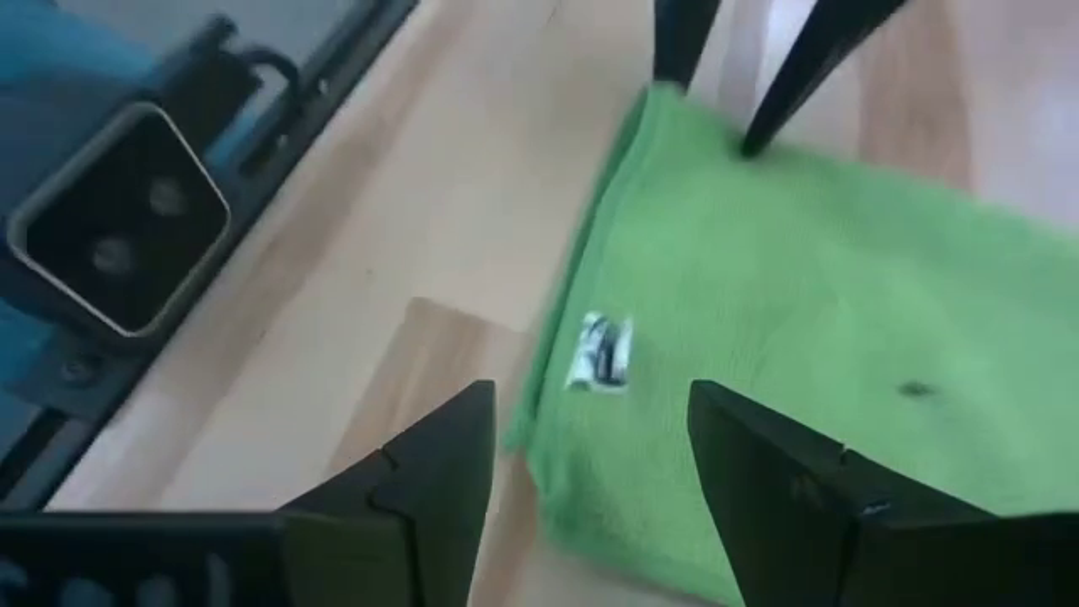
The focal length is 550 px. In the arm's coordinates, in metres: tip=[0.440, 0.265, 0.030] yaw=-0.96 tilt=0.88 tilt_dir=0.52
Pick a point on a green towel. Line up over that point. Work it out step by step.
Green towel: pixel (818, 284)
Spot straight below the gripper: (564, 448)
Gap right in the image ≈ 0.084 m
Gap up in the image ≈ 0.056 m
Image right, in the arm's axes = (cos(yaw), sin(yaw)) = (cos(-0.96), sin(-0.96)) = (0.574, -0.819)
Image up, in the arm's axes = (-sin(yaw), cos(yaw)) = (0.819, 0.574)
Move = gap right * image right + gap up * image up = 0.084 * (0.574, -0.819) + 0.056 * (0.819, 0.574) = (0.094, -0.037) m
Target = tip + move = (0.440, 0.265) + (0.094, -0.037) = (0.534, 0.228) m
Length of the move = sqrt(0.094^2 + (-0.037)^2) = 0.101 m
Lined up before moving (within 0.02 m)? 0.101 >= 0.02, so no
